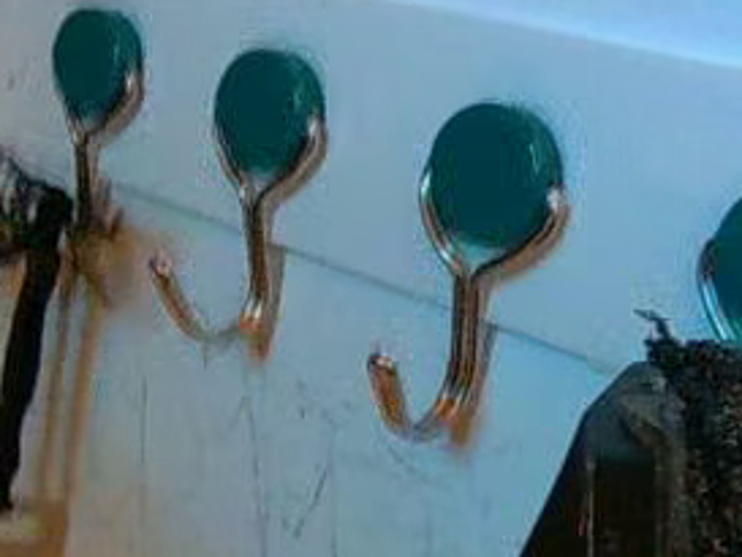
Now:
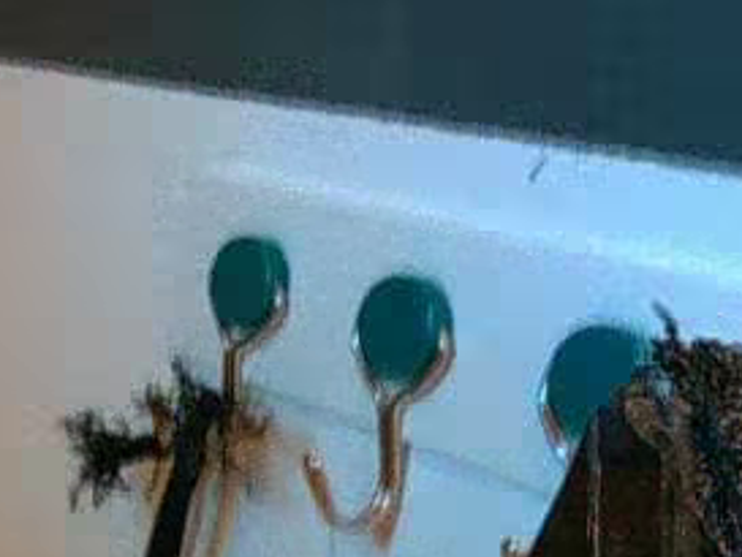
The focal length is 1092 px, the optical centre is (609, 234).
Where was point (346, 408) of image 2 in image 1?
[208, 204]
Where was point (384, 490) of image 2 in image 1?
[256, 298]
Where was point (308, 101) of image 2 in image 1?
out of view
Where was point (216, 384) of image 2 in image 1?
[66, 182]
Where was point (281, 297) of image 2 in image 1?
[133, 78]
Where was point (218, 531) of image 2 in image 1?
[81, 343]
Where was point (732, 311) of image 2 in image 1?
[643, 86]
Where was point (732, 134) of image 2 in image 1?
out of view
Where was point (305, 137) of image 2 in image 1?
out of view
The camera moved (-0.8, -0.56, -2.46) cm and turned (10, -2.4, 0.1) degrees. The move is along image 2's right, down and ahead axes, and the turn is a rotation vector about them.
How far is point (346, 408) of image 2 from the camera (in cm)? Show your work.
Match in image 1: (208, 204)
Lens distortion: small
With the camera's turn undone = (208, 204) rotated by (-10, 2.4, -0.1) degrees = (255, 396)
Parallax in x = 255 - 346 = -91 px
Pixels from centre = 255 - 609 = -354 px
Depth = (focal length × move right - pixels from centre × move ahead) / parallax = (1092 × (-0.8) - (-354) × (-2.46)) / (-91) = (-873.6 - 870.84) / (-91) = -1744.44 / (-91) = 19.2 cm
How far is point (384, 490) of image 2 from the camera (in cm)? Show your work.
Match in image 1: (256, 298)
Lens distortion: small
With the camera's turn undone = (256, 298) rotated by (-10, 2.4, -0.1) degrees = (298, 492)
Parallax in x = 298 - 384 = -86 px
Pixels from centre = 298 - 609 = -311 px
Depth = (focal length × move right - pixels from centre × move ahead) / parallax = (1092 × (-0.8) - (-311) × (-2.46)) / (-86) = (-873.6 - 765.06) / (-86) = -1638.66 / (-86) = 19.1 cm
